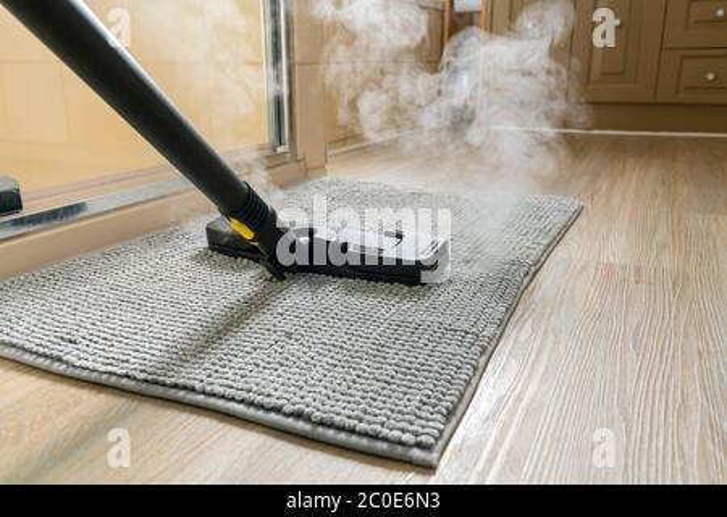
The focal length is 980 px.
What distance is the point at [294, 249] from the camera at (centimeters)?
About 114 cm from the camera.
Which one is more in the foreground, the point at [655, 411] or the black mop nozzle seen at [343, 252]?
The point at [655, 411] is nearer.
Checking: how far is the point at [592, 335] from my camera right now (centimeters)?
Approximately 102 cm.
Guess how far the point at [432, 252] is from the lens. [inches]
Depth: 44 in.
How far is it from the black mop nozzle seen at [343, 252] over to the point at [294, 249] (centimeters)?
I'd say 6 cm.
